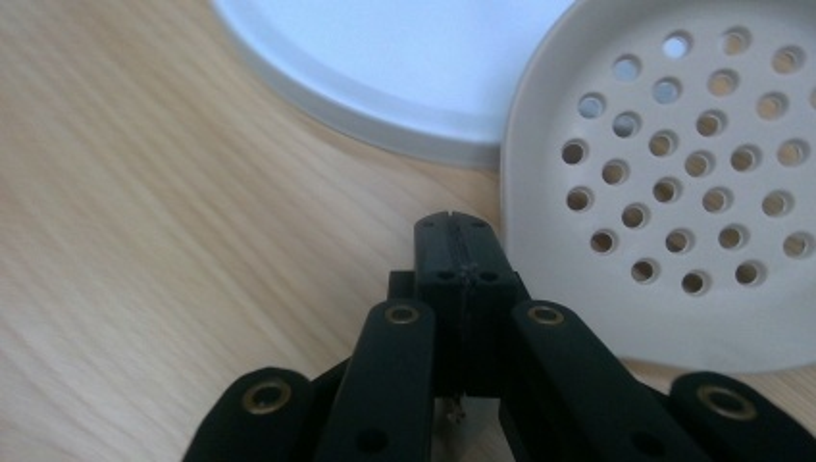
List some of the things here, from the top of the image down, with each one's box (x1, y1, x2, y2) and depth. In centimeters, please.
1. white plate: [502, 0, 816, 372], 11.4 cm
2. white plate: [214, 0, 572, 167], 13.1 cm

